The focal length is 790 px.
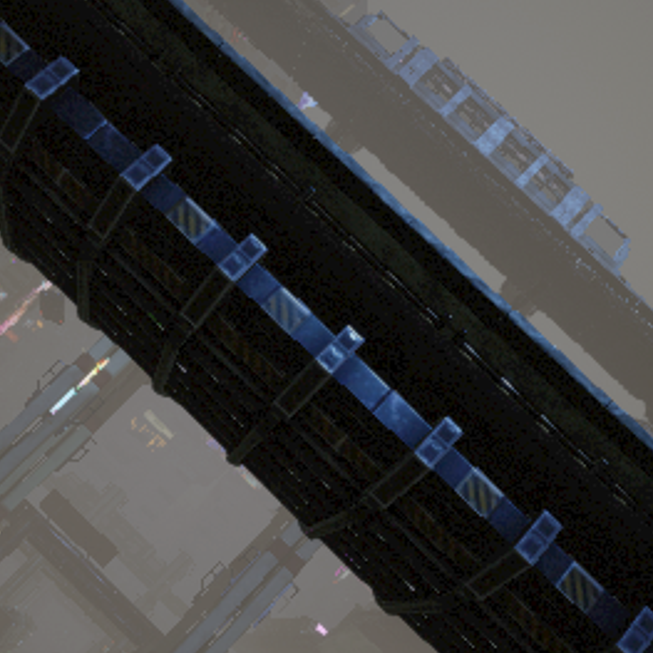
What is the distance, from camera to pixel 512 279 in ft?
176

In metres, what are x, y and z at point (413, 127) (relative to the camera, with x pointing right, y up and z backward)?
(4.50, 11.07, -50.63)

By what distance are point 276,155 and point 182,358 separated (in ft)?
7.75

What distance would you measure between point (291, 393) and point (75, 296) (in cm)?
357

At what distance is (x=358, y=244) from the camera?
28.0 ft

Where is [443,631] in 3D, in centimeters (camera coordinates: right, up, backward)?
(132, -356, -911)

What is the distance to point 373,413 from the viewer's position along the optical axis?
8090mm

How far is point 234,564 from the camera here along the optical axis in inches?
2090

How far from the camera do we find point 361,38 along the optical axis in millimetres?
50976

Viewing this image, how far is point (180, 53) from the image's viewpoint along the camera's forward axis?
28.6 feet

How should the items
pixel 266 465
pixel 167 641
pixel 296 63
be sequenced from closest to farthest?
pixel 266 465
pixel 167 641
pixel 296 63

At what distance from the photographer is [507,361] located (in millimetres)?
8594

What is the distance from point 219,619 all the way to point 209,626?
0.69 metres

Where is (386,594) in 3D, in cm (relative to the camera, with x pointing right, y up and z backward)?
(72, -338, -981)

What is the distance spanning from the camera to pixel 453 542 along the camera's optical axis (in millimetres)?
8108

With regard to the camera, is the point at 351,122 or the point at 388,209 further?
the point at 351,122

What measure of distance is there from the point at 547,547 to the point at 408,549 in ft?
4.40

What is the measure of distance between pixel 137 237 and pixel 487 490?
4.38 m

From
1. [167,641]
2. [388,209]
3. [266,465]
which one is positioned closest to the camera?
[388,209]

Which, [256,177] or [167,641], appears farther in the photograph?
[167,641]

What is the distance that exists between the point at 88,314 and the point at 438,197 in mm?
44817

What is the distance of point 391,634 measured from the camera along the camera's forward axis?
67.5m

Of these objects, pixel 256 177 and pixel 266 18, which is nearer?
pixel 256 177
